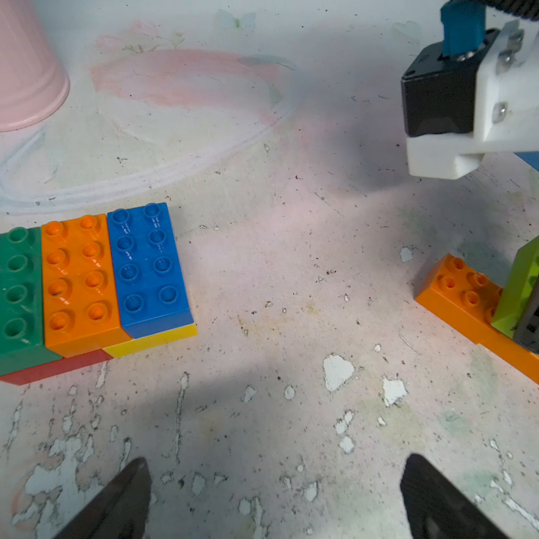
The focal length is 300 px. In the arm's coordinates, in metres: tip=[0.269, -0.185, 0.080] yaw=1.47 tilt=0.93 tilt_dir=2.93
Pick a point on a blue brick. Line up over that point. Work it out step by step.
Blue brick: at (150, 283)
Going straight down, the gripper lands at: (258, 453)
Offset right in the image ≈ -0.058 m
Offset up in the image ≈ 0.071 m
Image right, in the arm's axes = (cos(yaw), sin(yaw)) = (cos(1.47), sin(1.47)) = (0.101, 0.995)
Image up, in the arm's axes = (-sin(yaw), cos(yaw)) = (-0.995, 0.101)
Move = offset right * image right + offset up * image up = -0.058 * (0.101, 0.995) + 0.071 * (-0.995, 0.101) = (-0.077, -0.051) m
New position = tip + move = (0.269, -0.185) + (-0.077, -0.051) = (0.192, -0.236) m
Length of the move = sqrt((-0.077)^2 + (-0.051)^2) = 0.092 m
Lined up already (within 0.02 m)? 0.092 >= 0.02, so no
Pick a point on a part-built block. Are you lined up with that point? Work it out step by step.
Part-built block: at (81, 309)
Going straight down, the gripper lands at: (258, 453)
Offset right in the image ≈ -0.087 m
Offset up in the image ≈ 0.058 m
Image right, in the arm's axes = (cos(yaw), sin(yaw)) = (cos(1.47), sin(1.47)) = (0.101, 0.995)
Image up, in the arm's axes = (-sin(yaw), cos(yaw)) = (-0.995, 0.101)
Move = offset right * image right + offset up * image up = -0.087 * (0.101, 0.995) + 0.058 * (-0.995, 0.101) = (-0.066, -0.081) m
New position = tip + move = (0.269, -0.185) + (-0.066, -0.081) = (0.203, -0.266) m
Length of the move = sqrt((-0.066)^2 + (-0.081)^2) = 0.104 m
Lined up (within 0.02 m)? 0.104 >= 0.02, so no
